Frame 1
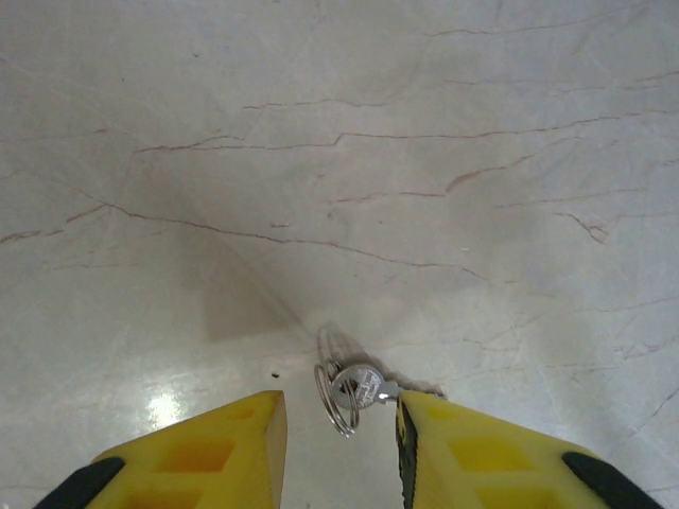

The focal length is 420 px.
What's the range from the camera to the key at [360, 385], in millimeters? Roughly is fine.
128

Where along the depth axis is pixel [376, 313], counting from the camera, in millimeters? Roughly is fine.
124

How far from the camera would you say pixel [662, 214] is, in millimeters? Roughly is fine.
137

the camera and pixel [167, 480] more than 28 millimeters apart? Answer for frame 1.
yes

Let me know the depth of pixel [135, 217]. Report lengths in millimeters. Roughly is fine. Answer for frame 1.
104

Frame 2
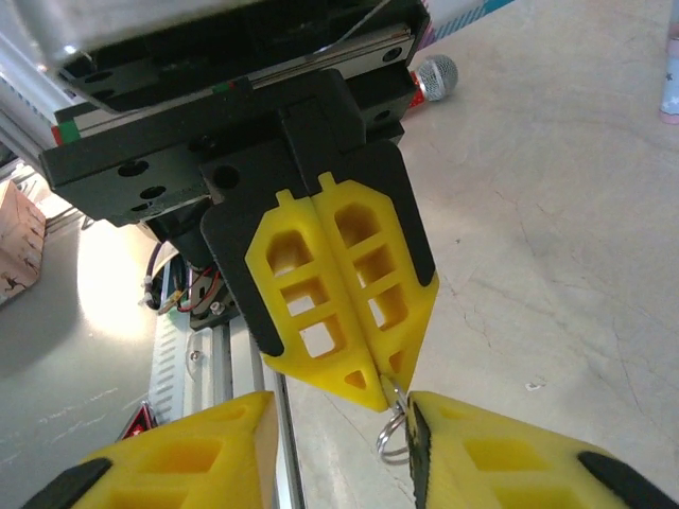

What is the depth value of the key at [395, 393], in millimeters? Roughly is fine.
109

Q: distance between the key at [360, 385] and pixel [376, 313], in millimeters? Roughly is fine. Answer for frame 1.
24

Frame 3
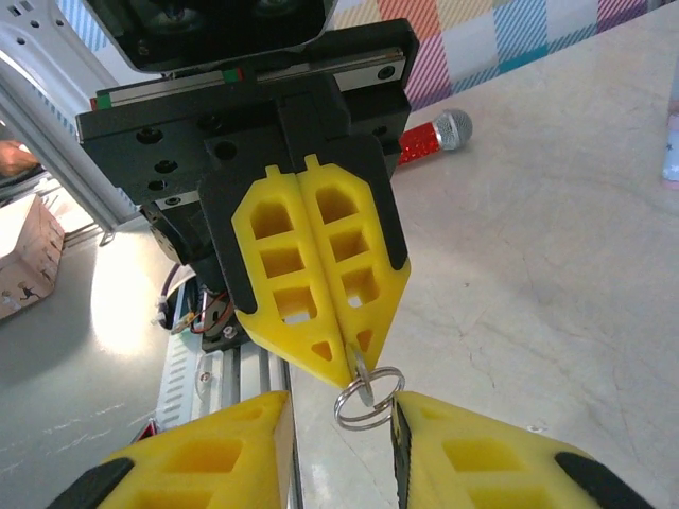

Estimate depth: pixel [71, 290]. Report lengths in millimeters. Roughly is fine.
633

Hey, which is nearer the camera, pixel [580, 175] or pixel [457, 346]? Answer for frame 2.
pixel [457, 346]

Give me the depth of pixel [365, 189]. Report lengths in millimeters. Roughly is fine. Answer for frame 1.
115

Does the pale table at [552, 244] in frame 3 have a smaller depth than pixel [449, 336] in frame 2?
no

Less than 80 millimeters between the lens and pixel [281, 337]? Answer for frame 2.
no

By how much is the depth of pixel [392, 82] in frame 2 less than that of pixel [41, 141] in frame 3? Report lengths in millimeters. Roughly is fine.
497

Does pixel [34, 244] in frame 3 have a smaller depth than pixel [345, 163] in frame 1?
no

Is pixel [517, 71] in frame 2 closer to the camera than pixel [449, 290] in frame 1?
no

